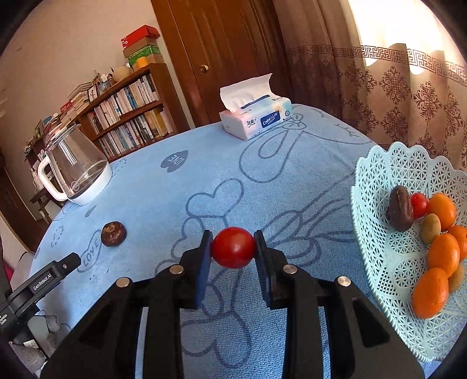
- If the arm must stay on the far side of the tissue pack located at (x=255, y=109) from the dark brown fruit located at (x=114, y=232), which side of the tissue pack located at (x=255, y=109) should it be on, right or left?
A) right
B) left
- A
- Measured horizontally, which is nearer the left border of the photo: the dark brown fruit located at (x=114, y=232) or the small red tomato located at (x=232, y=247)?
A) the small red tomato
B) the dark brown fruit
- B
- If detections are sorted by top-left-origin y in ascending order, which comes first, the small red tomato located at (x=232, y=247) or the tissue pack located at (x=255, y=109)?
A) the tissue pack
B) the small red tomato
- A
